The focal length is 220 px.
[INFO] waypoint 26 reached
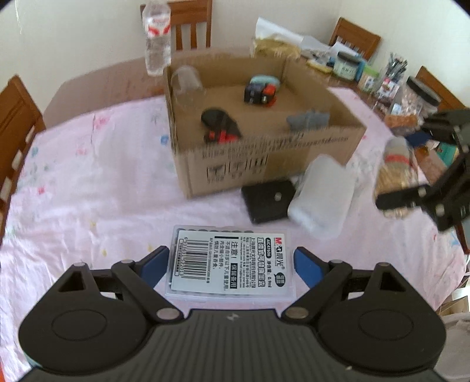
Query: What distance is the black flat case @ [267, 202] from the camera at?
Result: roughly 0.253m
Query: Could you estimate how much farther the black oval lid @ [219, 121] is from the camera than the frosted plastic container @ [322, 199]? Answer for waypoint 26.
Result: roughly 0.083m
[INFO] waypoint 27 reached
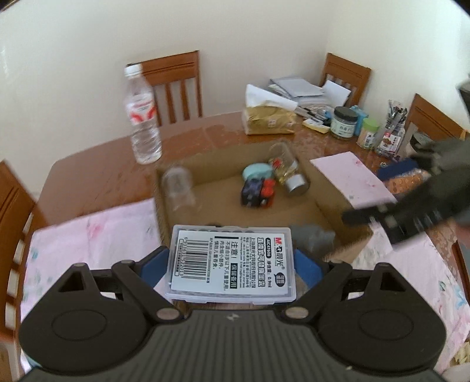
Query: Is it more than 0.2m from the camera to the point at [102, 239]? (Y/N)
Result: Y
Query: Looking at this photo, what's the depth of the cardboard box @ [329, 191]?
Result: roughly 0.311m
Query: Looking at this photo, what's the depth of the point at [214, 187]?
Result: roughly 0.396m
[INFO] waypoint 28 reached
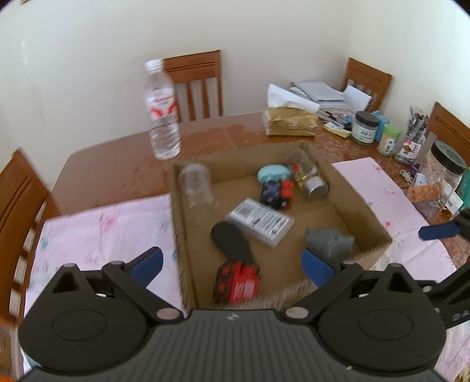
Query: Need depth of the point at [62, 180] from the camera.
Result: roughly 0.447m
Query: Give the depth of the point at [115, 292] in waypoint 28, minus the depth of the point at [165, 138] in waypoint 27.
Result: -0.477m
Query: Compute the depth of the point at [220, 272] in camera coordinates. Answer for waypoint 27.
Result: roughly 0.134m
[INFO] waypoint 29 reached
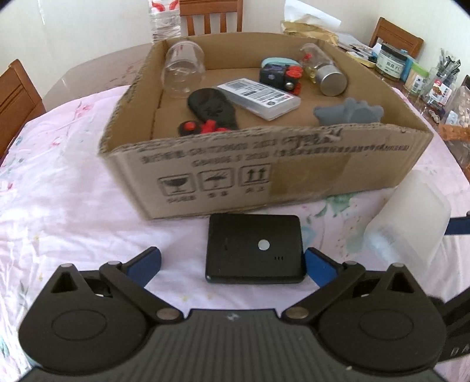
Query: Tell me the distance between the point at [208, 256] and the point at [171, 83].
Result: roughly 0.193m
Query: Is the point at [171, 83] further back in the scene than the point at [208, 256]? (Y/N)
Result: Y
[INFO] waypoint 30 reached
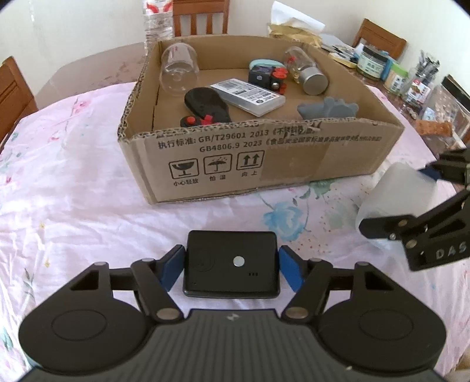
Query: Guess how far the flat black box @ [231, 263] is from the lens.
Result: roughly 0.143m
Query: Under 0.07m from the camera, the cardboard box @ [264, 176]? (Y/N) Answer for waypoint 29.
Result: N
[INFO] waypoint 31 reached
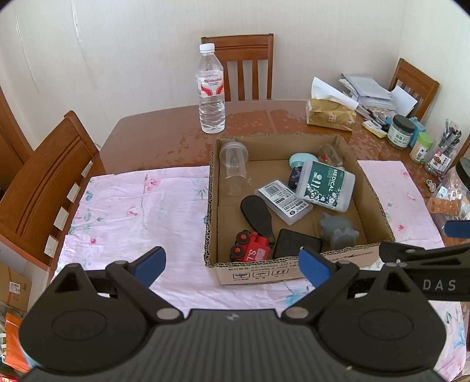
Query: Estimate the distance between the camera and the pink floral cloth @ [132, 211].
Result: roughly 0.380m
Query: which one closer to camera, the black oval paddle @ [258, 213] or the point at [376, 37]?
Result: the black oval paddle @ [258, 213]
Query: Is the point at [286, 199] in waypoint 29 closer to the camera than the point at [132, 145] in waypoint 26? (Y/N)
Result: Y
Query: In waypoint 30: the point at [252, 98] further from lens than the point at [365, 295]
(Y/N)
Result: Y
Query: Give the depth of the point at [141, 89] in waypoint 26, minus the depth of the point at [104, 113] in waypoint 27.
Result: -0.623m
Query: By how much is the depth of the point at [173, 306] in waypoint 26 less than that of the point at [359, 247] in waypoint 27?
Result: 0.177m
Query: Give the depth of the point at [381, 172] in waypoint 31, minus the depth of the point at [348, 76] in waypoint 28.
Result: -0.766m
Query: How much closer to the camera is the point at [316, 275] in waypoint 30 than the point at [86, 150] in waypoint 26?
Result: 0.210m
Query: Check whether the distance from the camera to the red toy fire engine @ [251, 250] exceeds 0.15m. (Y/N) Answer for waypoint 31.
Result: Y
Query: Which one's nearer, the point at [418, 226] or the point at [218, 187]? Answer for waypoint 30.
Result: the point at [418, 226]
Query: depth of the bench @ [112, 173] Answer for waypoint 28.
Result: roughly 0.451m
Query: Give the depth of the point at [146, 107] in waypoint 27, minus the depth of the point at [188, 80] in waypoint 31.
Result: -0.769m
